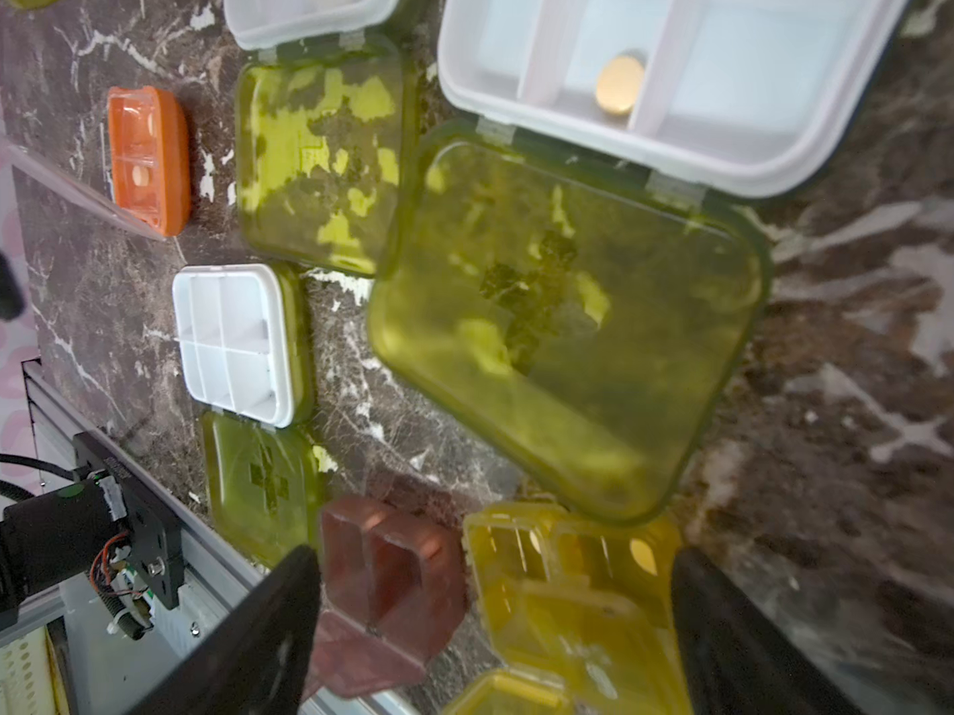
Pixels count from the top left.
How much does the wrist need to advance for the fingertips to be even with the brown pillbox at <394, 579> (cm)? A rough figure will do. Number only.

4

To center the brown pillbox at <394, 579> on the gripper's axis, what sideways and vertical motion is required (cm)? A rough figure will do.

4 to the left / 7 down

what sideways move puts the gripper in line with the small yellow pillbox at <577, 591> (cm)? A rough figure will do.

2 to the right

